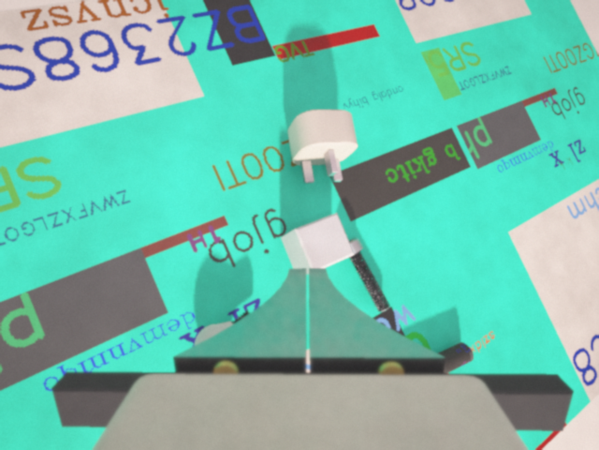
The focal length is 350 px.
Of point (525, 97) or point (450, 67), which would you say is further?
point (525, 97)

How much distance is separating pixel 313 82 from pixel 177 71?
0.10 metres

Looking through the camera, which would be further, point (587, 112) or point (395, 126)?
point (587, 112)

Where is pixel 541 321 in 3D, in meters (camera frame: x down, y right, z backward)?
(0.081, 0.205, -0.296)

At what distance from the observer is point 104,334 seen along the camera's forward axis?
7.77 inches

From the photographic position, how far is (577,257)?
1.063 ft

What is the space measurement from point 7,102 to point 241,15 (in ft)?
0.54

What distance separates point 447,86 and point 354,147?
14.6cm

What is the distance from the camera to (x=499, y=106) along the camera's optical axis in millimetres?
331

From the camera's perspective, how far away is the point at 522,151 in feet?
1.08

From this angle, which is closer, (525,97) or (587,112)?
(525,97)

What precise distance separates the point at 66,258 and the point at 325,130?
17.0 centimetres

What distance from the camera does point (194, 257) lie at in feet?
0.72

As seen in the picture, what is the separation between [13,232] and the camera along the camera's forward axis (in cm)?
19.3

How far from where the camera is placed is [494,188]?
12.16 inches

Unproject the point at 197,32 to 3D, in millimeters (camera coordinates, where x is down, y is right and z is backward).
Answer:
(-138, -73, -250)

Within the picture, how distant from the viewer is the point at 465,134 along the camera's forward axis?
31.1 cm
